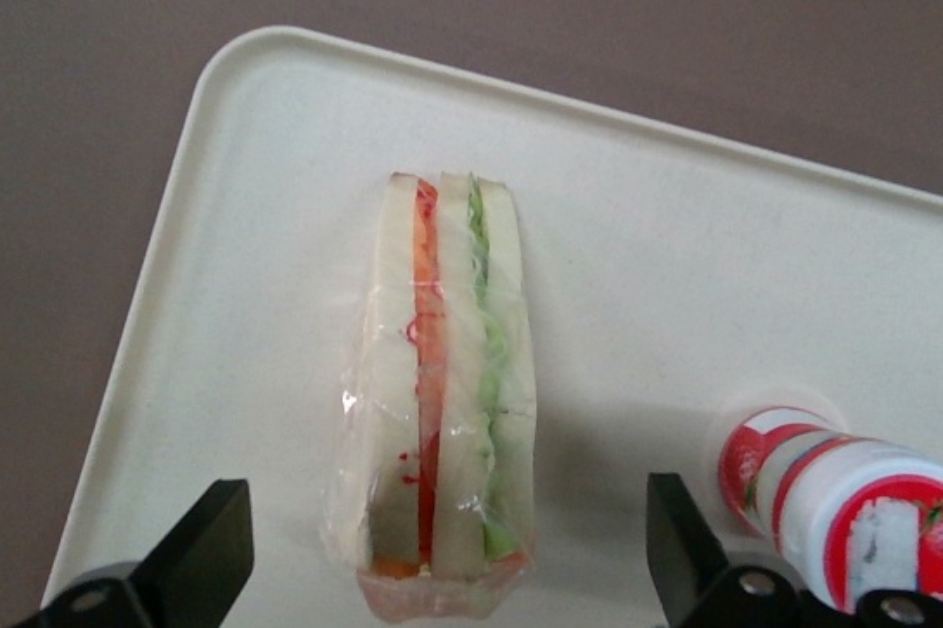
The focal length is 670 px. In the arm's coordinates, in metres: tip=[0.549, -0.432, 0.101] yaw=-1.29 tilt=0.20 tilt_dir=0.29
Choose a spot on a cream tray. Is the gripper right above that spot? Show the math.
Cream tray: at (267, 146)
Where the gripper would land: (446, 451)
Offset right in the image ~ -0.077 m
Offset up in the image ~ 0.094 m
Image right, in the arm's axes = (cos(yaw), sin(yaw)) = (cos(-1.29), sin(-1.29)) = (0.277, -0.961)
Image up, in the arm's axes = (-sin(yaw), cos(yaw)) = (0.961, 0.277)
Move = offset right * image right + offset up * image up = -0.077 * (0.277, -0.961) + 0.094 * (0.961, 0.277) = (0.069, 0.100) m
Goal = tip + move = (0.549, -0.432) + (0.069, 0.100) = (0.618, -0.332) m
Distance to move = sqrt(0.069**2 + 0.100**2) = 0.121 m
Lined up (within 0.02 m)? 0.121 >= 0.02, so no
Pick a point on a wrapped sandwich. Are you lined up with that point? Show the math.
Wrapped sandwich: at (438, 402)
Where the gripper would land: (446, 451)
Offset right in the image ~ -0.003 m
Offset up in the image ~ 0.011 m
Image right, in the arm's axes = (cos(yaw), sin(yaw)) = (cos(-1.29), sin(-1.29)) = (0.277, -0.961)
Image up, in the arm's axes = (-sin(yaw), cos(yaw)) = (0.961, 0.277)
Move = offset right * image right + offset up * image up = -0.003 * (0.277, -0.961) + 0.011 * (0.961, 0.277) = (0.010, 0.006) m
Goal = tip + move = (0.549, -0.432) + (0.010, 0.006) = (0.559, -0.426) m
Distance to move = sqrt(0.010**2 + 0.006**2) = 0.012 m
Lined up (within 0.02 m)? 0.012 < 0.02, so yes
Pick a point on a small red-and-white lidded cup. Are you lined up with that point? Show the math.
Small red-and-white lidded cup: at (871, 525)
Where the gripper would land: (446, 451)
Offset right in the image ~ 0.110 m
Offset up in the image ~ -0.023 m
Image right, in the arm's axes = (cos(yaw), sin(yaw)) = (cos(-1.29), sin(-1.29)) = (0.277, -0.961)
Image up, in the arm's axes = (-sin(yaw), cos(yaw)) = (0.961, 0.277)
Move = offset right * image right + offset up * image up = 0.110 * (0.277, -0.961) + (-0.023) * (0.961, 0.277) = (0.008, -0.112) m
Goal = tip + move = (0.549, -0.432) + (0.008, -0.112) = (0.557, -0.544) m
Distance to move = sqrt(0.008**2 + (-0.112)**2) = 0.112 m
Lined up (within 0.02 m)? 0.112 >= 0.02, so no
